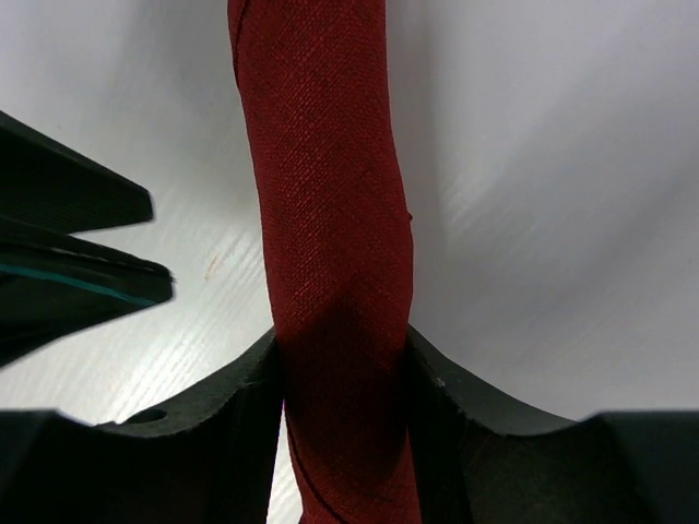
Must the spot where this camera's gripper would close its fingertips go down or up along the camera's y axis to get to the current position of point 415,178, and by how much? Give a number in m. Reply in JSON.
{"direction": "up", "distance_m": 0.048}

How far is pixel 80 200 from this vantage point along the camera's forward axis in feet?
0.393

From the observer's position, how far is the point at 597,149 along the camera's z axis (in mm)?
121

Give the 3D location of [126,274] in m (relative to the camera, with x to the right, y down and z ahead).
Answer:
(-0.054, 0.003, 0.103)

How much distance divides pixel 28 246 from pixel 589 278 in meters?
0.146

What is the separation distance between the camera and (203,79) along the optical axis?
0.146 meters

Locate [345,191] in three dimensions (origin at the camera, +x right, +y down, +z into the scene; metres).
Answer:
(0.000, -0.018, 0.106)

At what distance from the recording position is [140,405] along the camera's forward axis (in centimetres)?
19.8

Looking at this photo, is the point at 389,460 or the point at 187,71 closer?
the point at 389,460

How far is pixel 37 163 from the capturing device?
107 mm

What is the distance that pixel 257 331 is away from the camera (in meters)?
0.169

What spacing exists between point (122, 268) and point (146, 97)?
0.082 metres

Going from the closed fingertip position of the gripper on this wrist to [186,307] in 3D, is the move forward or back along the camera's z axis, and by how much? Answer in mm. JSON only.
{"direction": "forward", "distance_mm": 26}

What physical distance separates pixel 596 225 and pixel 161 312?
165 mm

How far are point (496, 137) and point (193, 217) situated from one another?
0.111 meters

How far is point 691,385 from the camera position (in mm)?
132

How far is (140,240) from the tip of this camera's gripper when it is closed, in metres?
0.090

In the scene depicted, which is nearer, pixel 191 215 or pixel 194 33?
pixel 194 33

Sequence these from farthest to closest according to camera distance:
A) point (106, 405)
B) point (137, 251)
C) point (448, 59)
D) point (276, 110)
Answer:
point (106, 405)
point (137, 251)
point (448, 59)
point (276, 110)

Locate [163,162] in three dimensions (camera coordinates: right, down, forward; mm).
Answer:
(-69, -38, 159)

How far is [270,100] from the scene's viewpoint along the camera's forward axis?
0.105 m

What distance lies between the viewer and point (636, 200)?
0.122 m

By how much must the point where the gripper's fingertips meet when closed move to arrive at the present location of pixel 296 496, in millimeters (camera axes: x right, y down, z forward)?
(-20, 81, 36)

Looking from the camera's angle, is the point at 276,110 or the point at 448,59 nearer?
the point at 276,110

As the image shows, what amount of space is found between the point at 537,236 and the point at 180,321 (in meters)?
0.140

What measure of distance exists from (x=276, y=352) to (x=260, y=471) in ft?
0.112

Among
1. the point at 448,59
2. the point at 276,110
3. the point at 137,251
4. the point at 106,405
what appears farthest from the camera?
the point at 106,405
